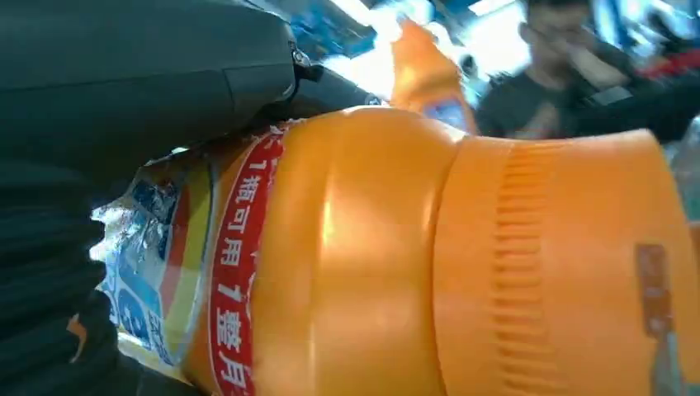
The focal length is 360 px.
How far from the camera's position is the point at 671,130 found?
600mm

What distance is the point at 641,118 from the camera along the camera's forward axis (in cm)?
61.8

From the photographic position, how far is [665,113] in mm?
599

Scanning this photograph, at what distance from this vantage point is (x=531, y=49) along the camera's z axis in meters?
1.04

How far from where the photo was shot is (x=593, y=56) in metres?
0.90
